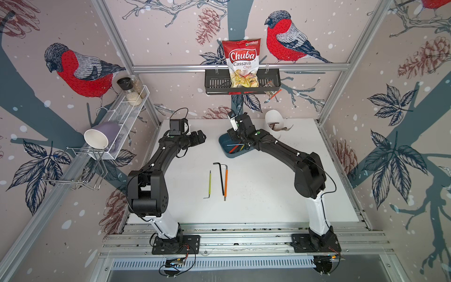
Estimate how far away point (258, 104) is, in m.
1.202
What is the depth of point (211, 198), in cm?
89.0
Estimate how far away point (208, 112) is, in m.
1.236
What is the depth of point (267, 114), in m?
1.047
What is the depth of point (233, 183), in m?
0.933
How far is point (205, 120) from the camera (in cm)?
127.4
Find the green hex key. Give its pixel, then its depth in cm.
(210, 175), 96.4 cm
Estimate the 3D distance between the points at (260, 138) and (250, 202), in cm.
39.2
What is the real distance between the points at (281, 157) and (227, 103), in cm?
68.9
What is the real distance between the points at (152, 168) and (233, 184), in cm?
51.8
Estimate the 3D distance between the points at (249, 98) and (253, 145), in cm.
56.0
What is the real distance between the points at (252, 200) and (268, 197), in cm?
8.3
